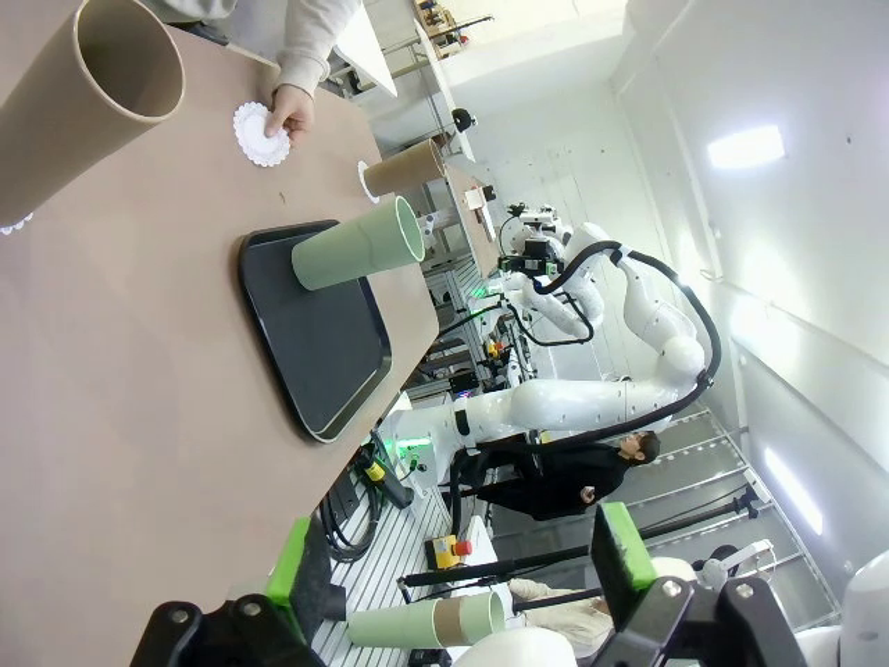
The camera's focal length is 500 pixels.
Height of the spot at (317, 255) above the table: 1.8 inches
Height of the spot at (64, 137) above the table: 4.8 inches
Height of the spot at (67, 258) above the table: 0.0 inches
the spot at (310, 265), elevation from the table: 1.3 inches
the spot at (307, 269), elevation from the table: 1.0 inches
